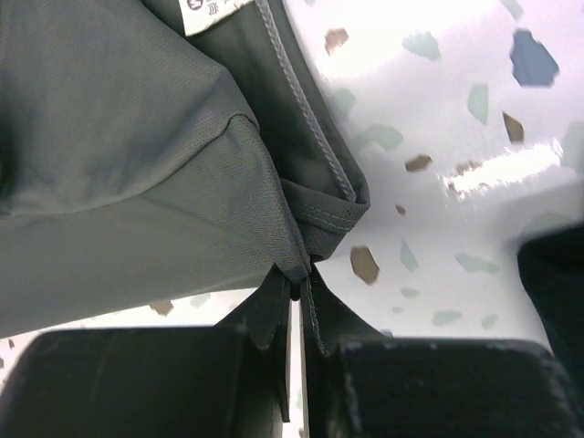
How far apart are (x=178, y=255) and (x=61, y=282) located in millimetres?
95

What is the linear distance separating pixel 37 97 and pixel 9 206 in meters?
0.07

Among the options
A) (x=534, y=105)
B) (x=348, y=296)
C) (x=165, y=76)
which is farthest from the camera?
(x=348, y=296)

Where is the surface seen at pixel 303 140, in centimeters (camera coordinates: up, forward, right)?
(3.5, 15.1, 0.2)

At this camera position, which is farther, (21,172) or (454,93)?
(21,172)

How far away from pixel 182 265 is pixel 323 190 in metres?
0.09

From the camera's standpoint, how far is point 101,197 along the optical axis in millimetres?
185

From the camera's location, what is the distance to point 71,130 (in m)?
0.18

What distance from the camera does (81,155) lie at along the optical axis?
184mm

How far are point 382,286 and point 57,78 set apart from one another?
188 mm

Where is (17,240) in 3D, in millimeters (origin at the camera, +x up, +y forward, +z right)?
(-10, 222, -177)

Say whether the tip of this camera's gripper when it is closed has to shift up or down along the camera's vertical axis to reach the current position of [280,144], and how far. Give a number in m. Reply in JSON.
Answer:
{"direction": "up", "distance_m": 0.052}

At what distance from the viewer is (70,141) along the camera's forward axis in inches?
7.21

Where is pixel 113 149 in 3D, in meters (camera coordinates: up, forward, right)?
(0.037, 0.176, -0.092)

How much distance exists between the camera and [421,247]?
0.16 metres

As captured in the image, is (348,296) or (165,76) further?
(348,296)

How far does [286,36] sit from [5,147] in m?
0.17

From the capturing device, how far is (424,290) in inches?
6.63

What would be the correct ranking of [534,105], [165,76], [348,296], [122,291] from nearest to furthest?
[534,105] → [165,76] → [348,296] → [122,291]

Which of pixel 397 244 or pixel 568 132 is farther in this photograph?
pixel 397 244

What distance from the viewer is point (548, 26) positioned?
0.393ft

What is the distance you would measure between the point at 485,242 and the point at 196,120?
133 millimetres

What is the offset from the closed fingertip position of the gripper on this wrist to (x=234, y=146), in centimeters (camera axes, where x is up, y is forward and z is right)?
(5.1, 0.0, -2.5)

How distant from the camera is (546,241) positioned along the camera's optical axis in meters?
0.14

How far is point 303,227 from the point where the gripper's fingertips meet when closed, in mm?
17

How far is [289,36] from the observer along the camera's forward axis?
0.457ft

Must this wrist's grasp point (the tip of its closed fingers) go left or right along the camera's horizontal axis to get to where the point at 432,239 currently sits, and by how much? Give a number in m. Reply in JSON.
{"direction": "right", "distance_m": 0.060}
